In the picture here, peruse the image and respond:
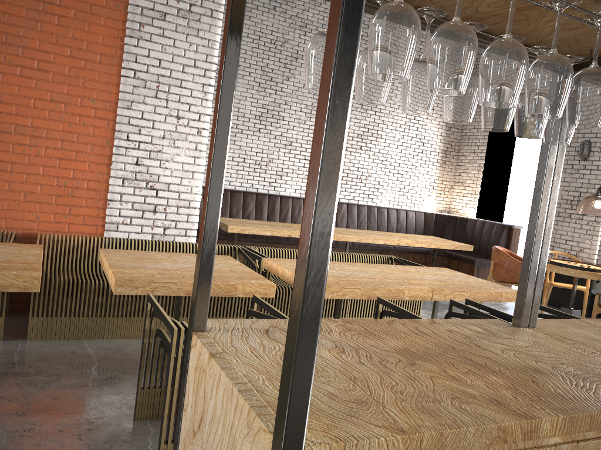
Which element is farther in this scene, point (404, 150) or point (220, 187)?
point (404, 150)

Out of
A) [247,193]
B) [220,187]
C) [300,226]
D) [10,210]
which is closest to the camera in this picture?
[220,187]

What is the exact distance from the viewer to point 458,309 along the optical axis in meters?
6.97

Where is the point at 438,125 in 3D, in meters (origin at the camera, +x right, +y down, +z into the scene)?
(2.80, -1.81, 10.55)

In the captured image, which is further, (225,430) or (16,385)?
(16,385)

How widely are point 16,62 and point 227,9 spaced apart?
12.1 feet

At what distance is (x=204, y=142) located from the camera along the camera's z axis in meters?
4.93

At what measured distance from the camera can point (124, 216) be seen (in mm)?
4710

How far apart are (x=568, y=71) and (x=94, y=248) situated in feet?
13.6

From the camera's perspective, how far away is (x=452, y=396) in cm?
112

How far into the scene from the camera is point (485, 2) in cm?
134

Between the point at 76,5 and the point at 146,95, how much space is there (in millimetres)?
901

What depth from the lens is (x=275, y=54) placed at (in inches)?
349

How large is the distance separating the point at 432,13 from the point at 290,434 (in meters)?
1.10

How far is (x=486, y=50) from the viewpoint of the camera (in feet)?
3.72

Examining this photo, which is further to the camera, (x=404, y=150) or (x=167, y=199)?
(x=404, y=150)

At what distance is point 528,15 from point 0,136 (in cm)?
418

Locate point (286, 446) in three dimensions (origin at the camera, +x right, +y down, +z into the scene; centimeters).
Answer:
(-2, 36, 81)

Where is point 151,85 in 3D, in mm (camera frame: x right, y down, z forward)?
(-1338, -1153, 4661)

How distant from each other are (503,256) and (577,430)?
236 inches

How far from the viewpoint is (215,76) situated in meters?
4.91

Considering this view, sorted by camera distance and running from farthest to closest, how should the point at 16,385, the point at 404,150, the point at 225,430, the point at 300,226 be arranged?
the point at 404,150 > the point at 300,226 > the point at 16,385 > the point at 225,430

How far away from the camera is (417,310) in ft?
17.9
